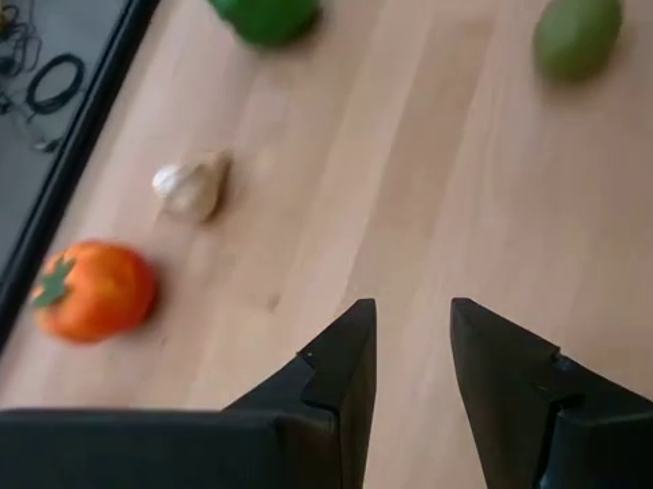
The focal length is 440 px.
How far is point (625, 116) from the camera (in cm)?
27.4
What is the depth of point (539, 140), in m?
0.29
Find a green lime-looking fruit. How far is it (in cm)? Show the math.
Pixel: (578, 25)
Opposite edges: (532, 40), (614, 40)
Size in the image = 614 - 532 = 82 px
True size ≈ 4.8 cm
Depth = focal length * true size / size in the image = 440 * 4.8 / 82 = 25.8 cm
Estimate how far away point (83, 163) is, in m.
0.42
